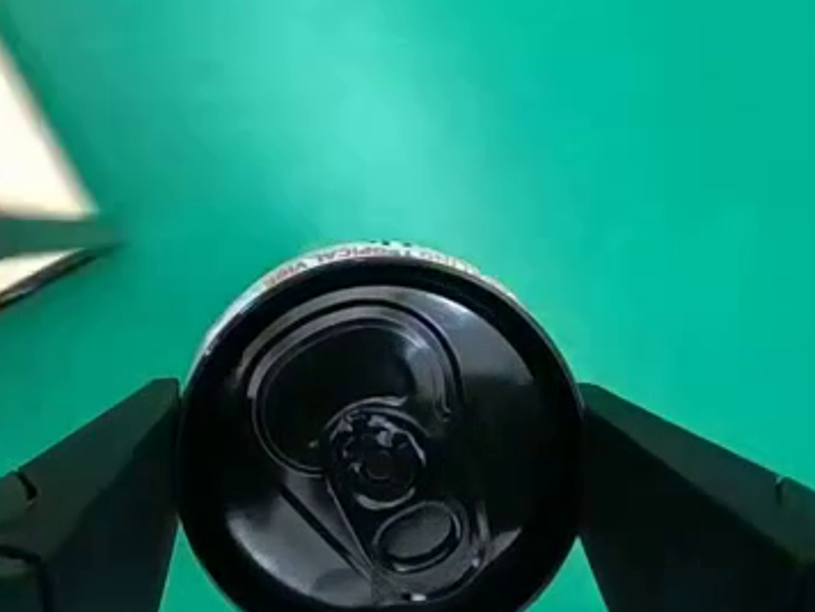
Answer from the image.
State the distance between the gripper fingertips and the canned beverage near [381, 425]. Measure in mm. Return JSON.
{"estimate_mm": 12}
